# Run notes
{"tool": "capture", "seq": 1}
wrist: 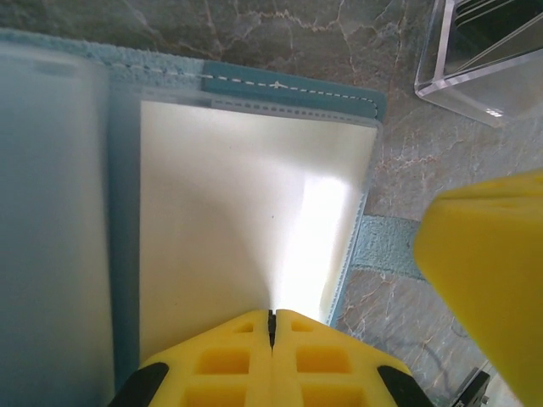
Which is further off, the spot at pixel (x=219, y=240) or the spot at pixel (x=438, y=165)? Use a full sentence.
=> Of the two, the spot at pixel (x=219, y=240) and the spot at pixel (x=438, y=165), the farther is the spot at pixel (x=438, y=165).
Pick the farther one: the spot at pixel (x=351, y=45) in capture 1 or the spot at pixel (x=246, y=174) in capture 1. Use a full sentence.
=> Depth comparison of the spot at pixel (x=351, y=45) in capture 1 and the spot at pixel (x=246, y=174) in capture 1: the farther is the spot at pixel (x=351, y=45) in capture 1.
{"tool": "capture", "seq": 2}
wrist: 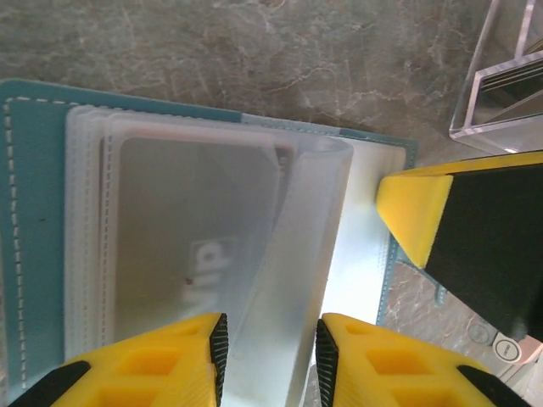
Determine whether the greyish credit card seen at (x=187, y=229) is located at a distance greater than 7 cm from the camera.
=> Yes.
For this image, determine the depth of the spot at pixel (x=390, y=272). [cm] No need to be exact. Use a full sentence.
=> The camera is separated from the spot at pixel (x=390, y=272) by 19 cm.
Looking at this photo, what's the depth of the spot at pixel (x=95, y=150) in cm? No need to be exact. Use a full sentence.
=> The estimated depth of the spot at pixel (x=95, y=150) from the camera is 8 cm.
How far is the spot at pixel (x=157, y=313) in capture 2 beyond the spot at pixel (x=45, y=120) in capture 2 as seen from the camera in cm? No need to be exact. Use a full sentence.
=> The spot at pixel (x=157, y=313) in capture 2 is more remote from the camera than the spot at pixel (x=45, y=120) in capture 2 by 3 cm.
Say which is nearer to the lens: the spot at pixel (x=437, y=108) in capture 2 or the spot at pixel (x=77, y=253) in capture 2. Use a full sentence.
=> For the spot at pixel (x=437, y=108) in capture 2 versus the spot at pixel (x=77, y=253) in capture 2, closer to the camera is the spot at pixel (x=77, y=253) in capture 2.
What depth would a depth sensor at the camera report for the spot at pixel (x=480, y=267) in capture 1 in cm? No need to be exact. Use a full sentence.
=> The scene depth at the spot at pixel (x=480, y=267) in capture 1 is 6 cm.
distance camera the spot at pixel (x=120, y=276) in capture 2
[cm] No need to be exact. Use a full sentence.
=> The spot at pixel (x=120, y=276) in capture 2 lies at roughly 9 cm from the camera.
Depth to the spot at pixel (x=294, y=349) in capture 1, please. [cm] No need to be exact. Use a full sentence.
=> The z-distance from the camera to the spot at pixel (x=294, y=349) in capture 1 is 7 cm.
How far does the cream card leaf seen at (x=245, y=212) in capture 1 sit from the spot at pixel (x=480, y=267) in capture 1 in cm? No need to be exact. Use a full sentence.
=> Measured in 3D, the distance from the spot at pixel (x=480, y=267) in capture 1 to the cream card leaf seen at (x=245, y=212) in capture 1 is 5 cm.
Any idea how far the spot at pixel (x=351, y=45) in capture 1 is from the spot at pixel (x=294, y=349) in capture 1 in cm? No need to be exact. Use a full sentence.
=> A straight line from the spot at pixel (x=351, y=45) in capture 1 to the spot at pixel (x=294, y=349) in capture 1 would be 8 cm long.
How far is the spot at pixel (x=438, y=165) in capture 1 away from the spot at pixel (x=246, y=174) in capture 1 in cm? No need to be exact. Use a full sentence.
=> From the spot at pixel (x=438, y=165) in capture 1 to the spot at pixel (x=246, y=174) in capture 1 it is 12 cm.
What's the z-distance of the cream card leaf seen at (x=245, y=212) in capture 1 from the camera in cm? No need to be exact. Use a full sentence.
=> Along the camera's viewing axis, the cream card leaf seen at (x=245, y=212) in capture 1 is 8 cm out.
